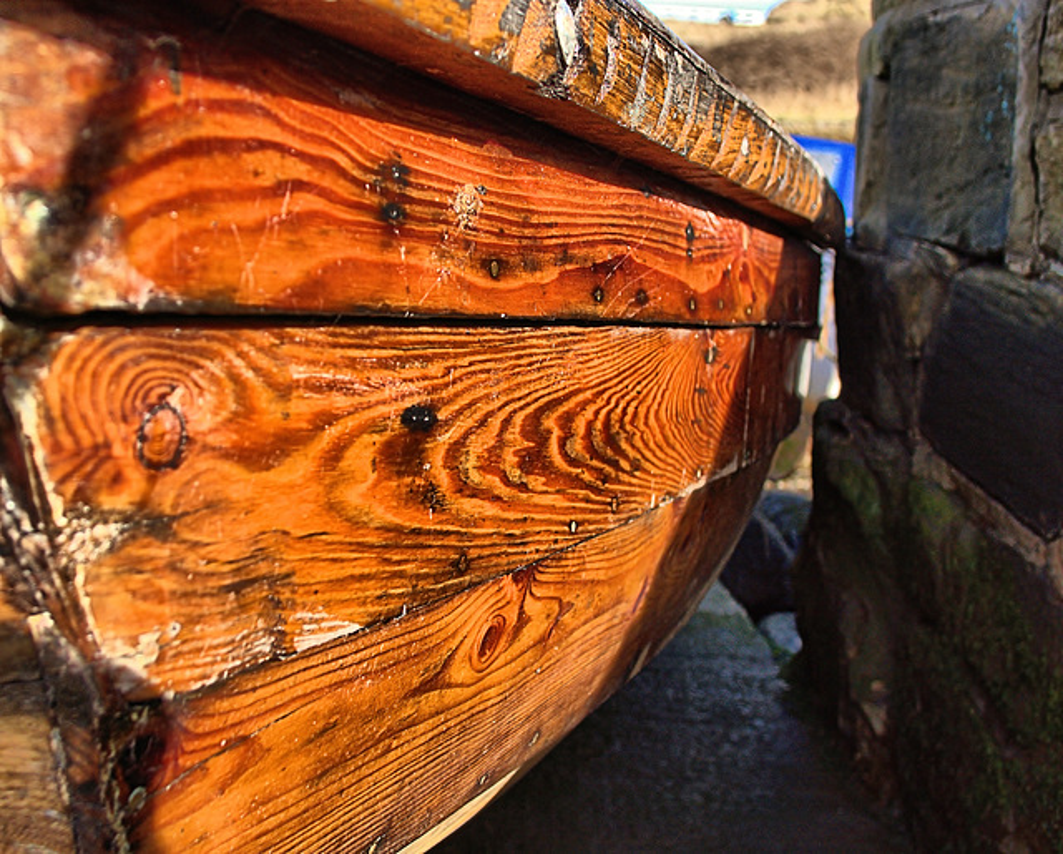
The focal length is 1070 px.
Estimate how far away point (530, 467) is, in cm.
92.2
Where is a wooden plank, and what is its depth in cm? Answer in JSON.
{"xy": [422, 695], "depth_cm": 87.7}
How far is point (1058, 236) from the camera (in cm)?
115.0
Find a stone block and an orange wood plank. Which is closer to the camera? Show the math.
Stone block: pixel (887, 326), depth ~ 154.9 cm
Orange wood plank: pixel (352, 467), depth ~ 76.0 cm
Depths: 76.0 < 154.9
Answer: orange wood plank
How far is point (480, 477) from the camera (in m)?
0.868
